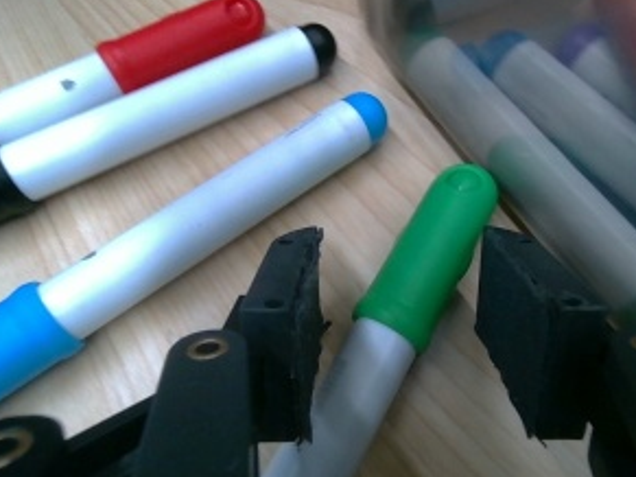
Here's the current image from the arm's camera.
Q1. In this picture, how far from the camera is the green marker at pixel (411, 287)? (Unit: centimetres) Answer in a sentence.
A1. The camera sees the green marker at pixel (411, 287) at a depth of 10.0 cm.

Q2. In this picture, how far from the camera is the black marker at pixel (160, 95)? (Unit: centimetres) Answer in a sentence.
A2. The camera sees the black marker at pixel (160, 95) at a depth of 12.3 cm.

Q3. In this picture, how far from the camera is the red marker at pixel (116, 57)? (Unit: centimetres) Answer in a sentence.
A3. The camera sees the red marker at pixel (116, 57) at a depth of 12.8 cm.

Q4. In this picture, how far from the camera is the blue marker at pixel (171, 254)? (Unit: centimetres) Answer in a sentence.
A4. The camera sees the blue marker at pixel (171, 254) at a depth of 10.4 cm.

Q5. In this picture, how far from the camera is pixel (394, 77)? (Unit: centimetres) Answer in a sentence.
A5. The camera sees pixel (394, 77) at a depth of 14.1 cm.

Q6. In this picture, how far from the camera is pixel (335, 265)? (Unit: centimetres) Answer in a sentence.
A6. The camera sees pixel (335, 265) at a depth of 11.5 cm.

